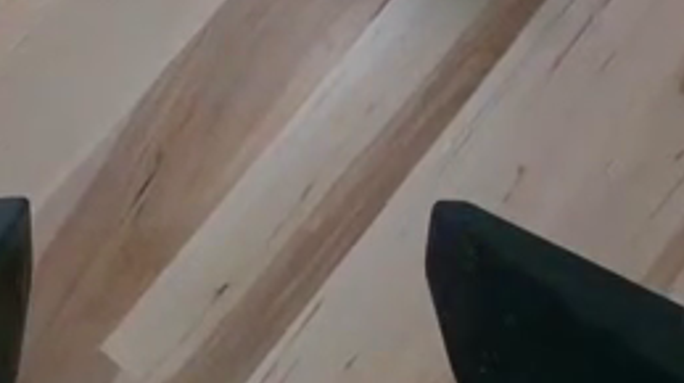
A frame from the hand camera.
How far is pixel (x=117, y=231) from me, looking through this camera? Approx. 28.1 cm.
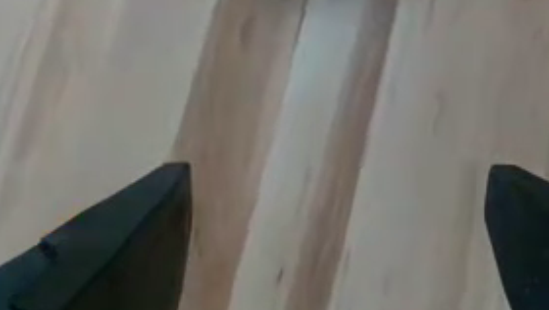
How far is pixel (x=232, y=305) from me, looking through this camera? Approx. 29.7 cm.
